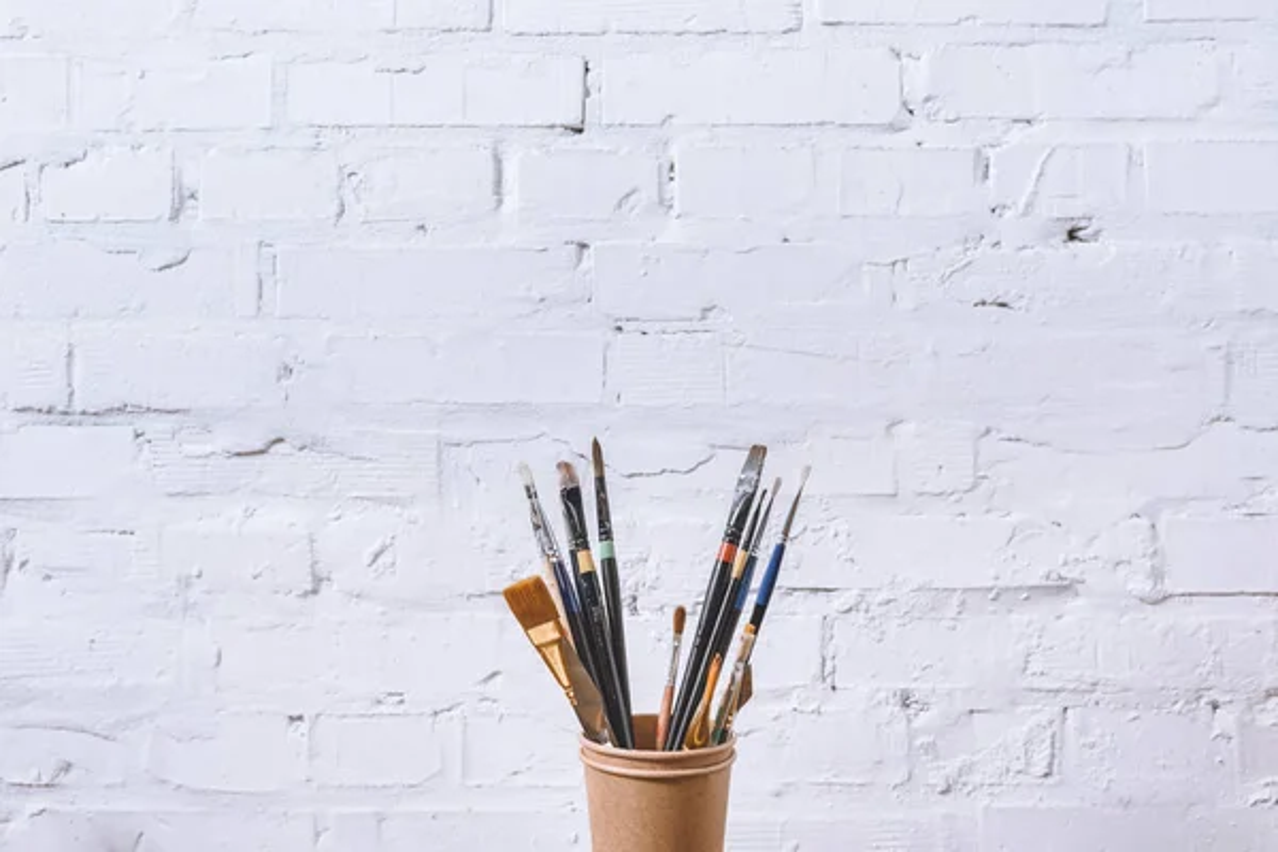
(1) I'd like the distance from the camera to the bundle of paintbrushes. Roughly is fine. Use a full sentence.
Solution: The distance between the lens and the bundle of paintbrushes is 1.2 m.
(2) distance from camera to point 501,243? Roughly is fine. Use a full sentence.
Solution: In this image, the depth of point 501,243 is roughly 1.4 m.
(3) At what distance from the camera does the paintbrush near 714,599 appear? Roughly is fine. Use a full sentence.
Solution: Judging by eye, the paintbrush near 714,599 is 1.2 m from the camera.
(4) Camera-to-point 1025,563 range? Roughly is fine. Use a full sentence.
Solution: Seen from the camera, point 1025,563 lies at a depth of 1.3 m.
